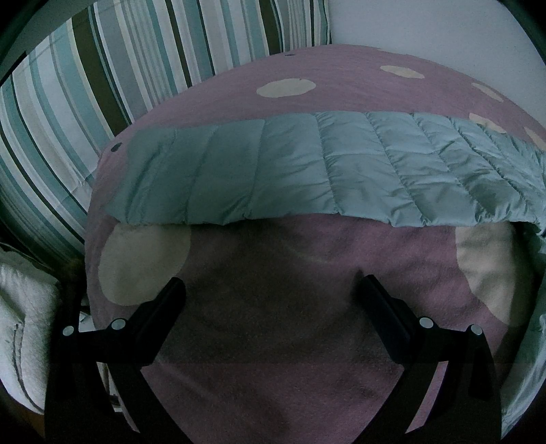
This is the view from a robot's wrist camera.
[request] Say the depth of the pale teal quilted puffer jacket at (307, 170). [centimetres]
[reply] Around 14.6 cm
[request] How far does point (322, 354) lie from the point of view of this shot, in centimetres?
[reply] Around 8.6 cm
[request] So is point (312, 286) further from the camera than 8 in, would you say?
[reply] Nope
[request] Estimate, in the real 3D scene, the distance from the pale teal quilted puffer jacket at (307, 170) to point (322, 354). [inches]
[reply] Around 4.6 in
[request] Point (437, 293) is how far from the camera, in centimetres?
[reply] Around 8.8 cm
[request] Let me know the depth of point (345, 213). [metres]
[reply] Around 0.120 m
